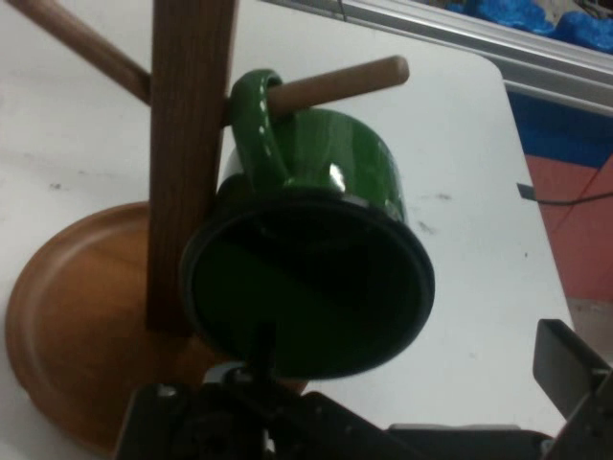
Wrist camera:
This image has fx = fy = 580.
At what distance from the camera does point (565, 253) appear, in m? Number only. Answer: 1.094
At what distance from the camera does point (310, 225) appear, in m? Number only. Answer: 0.249
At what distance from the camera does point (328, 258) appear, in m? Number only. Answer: 0.249
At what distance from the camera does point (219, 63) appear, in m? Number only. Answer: 0.173
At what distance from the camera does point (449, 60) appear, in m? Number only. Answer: 0.567
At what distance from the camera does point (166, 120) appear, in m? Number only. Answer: 0.187
